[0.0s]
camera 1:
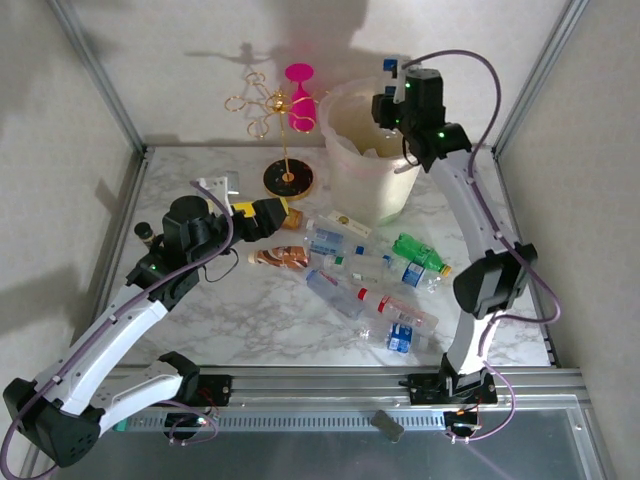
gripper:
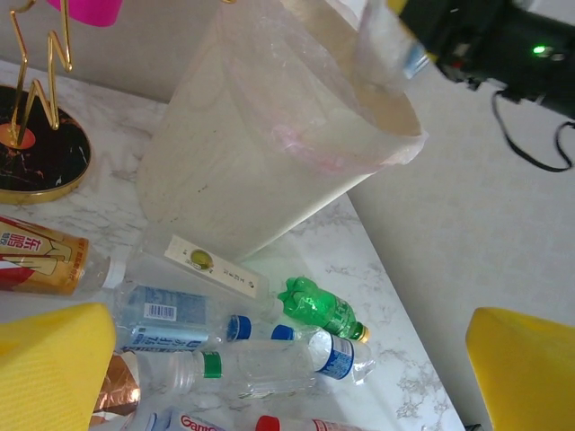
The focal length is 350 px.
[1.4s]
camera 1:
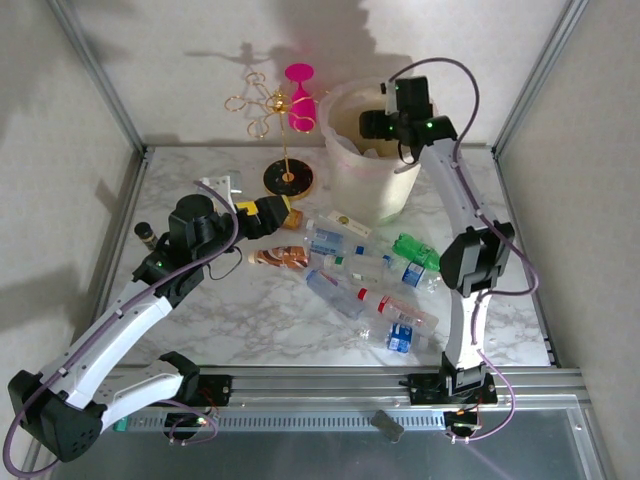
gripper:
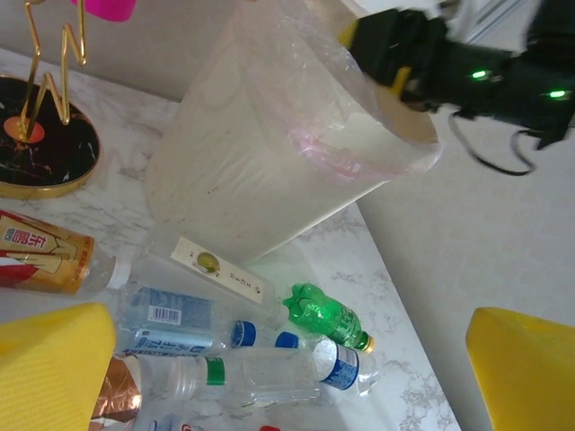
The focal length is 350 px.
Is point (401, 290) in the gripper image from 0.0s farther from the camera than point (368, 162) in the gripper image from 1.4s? yep
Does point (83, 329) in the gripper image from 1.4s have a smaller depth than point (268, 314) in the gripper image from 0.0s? yep
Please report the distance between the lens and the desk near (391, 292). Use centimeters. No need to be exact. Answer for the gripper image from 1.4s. ~74 cm
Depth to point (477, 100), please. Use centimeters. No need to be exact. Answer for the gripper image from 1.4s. ~30 cm
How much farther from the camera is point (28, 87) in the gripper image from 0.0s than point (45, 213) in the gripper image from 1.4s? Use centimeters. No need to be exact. 8 cm
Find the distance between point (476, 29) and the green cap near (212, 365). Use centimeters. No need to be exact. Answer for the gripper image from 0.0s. ~39 cm
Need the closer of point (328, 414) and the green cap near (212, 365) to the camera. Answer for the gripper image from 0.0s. the green cap near (212, 365)
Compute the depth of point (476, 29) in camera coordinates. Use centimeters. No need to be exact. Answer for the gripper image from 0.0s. ~27 cm
